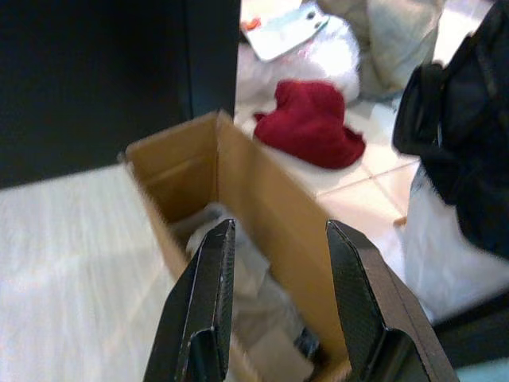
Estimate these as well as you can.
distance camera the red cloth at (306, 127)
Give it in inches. Roughly 39.1 in from the viewpoint.
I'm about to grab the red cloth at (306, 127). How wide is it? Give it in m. The red cloth at (306, 127): about 0.317 m.
